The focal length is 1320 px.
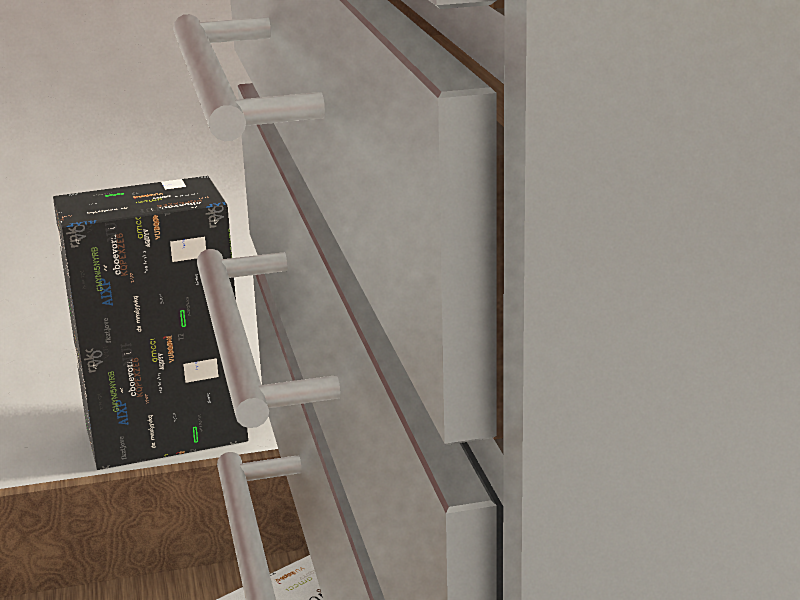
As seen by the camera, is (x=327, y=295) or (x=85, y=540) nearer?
(x=327, y=295)

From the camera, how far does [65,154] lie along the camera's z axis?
1512 mm

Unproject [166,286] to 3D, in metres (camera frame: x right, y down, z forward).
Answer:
(-0.148, -0.009, 0.837)

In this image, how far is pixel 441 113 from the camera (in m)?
0.260

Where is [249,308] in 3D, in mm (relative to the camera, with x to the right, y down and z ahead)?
(-126, 7, 1103)

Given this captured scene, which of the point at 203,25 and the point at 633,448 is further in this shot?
the point at 203,25

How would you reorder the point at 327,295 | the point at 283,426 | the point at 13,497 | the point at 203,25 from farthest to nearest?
the point at 13,497 → the point at 283,426 → the point at 203,25 → the point at 327,295

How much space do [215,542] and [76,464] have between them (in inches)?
7.18

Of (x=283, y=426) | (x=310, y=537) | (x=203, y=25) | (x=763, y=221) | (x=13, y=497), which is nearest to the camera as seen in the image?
(x=763, y=221)

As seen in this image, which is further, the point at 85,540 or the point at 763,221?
the point at 85,540

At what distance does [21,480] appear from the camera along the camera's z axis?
86.3cm

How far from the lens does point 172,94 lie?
5.708ft

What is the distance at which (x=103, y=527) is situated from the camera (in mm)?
718

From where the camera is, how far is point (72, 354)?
1.033 metres

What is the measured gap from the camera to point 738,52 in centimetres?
24.8

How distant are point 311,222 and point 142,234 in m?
0.373

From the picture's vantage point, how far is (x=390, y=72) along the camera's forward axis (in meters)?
0.299

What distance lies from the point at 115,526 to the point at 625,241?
0.521m

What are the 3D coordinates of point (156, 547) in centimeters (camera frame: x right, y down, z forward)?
(-13.5, 13.7, 73.1)

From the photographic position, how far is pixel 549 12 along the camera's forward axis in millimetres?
236

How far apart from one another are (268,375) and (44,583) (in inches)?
7.10

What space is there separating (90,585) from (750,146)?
0.562 m

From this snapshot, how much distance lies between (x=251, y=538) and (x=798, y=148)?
1.046 ft
